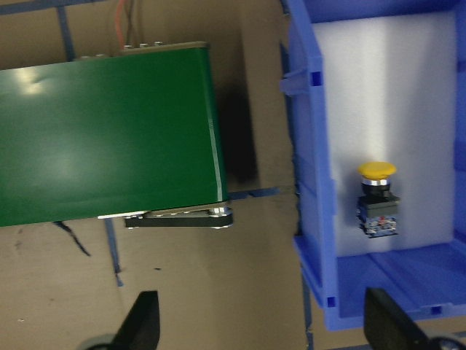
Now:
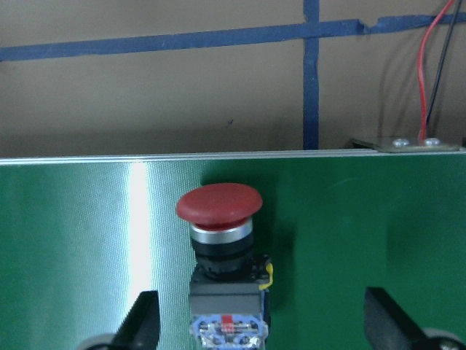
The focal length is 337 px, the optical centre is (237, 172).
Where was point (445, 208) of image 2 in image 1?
[108, 89]
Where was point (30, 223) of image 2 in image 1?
out of view
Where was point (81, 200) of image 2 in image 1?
out of view
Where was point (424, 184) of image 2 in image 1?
[94, 77]
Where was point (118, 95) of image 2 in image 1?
out of view
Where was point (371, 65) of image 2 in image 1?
[98, 21]
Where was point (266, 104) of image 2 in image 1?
[41, 49]
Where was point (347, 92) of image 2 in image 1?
[88, 38]
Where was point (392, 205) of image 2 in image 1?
[81, 91]
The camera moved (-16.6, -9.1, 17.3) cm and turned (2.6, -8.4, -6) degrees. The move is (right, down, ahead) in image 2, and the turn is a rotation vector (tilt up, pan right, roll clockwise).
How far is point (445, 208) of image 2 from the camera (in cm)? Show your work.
Same point in image 1: (108, 89)
Lens distortion: small
With the camera's turn undone = (108, 89) rotated by (-2.6, 8.4, 6) degrees = (171, 98)
Parallax in x = 171 - 445 = -274 px
Pixels from centre = 171 - 237 = -66 px
Depth = (focal length * move right - pixels from centre * move ahead) / parallax = (337 * (-16.6) - (-66) * 17.3) / (-274) = (-5594.2 - (-1141.8)) / (-274) = -4452.4 / (-274) = 16.2 cm
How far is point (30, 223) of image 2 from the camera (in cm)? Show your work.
Same point in image 1: out of view, so can't triangulate
Estimated depth: about 19.3 cm
